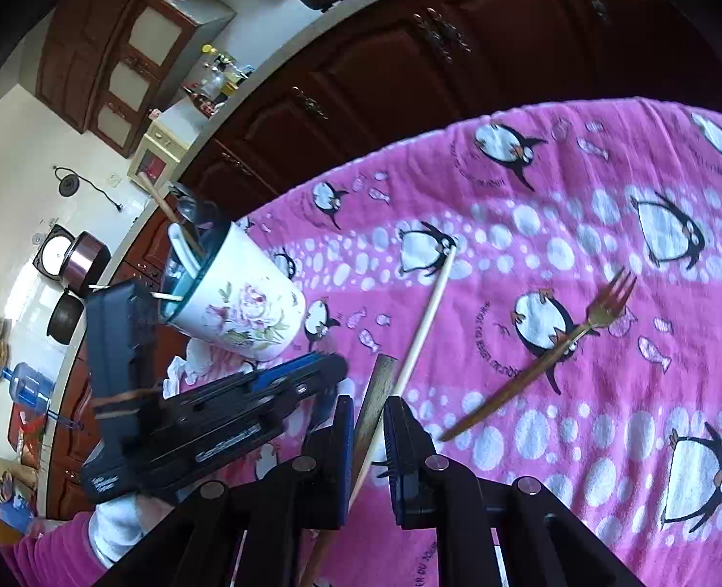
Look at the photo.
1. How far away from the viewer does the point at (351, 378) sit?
about 20.8 centimeters
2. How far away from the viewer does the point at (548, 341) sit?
about 13.8 centimeters
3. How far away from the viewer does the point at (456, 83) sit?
about 59.3 centimeters
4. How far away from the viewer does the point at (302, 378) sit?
about 16.8 centimeters
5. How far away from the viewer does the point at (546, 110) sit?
about 16.0 centimeters
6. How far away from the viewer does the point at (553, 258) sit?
about 15.9 centimeters
